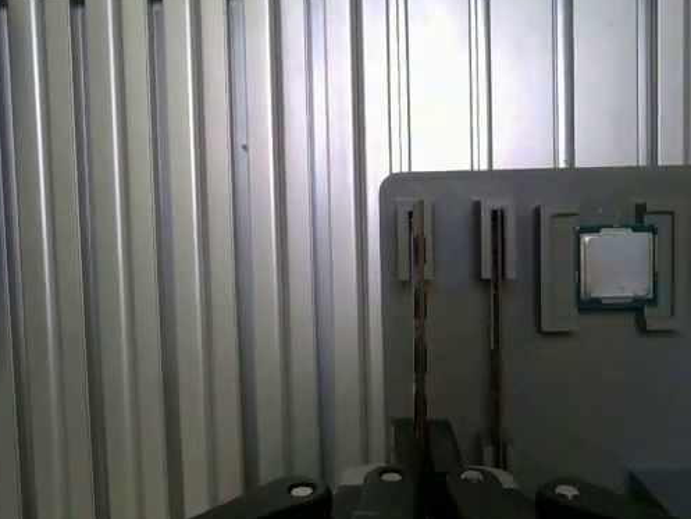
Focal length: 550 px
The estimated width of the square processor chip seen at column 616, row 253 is 35 mm.
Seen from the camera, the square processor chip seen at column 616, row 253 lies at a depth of 243 mm.
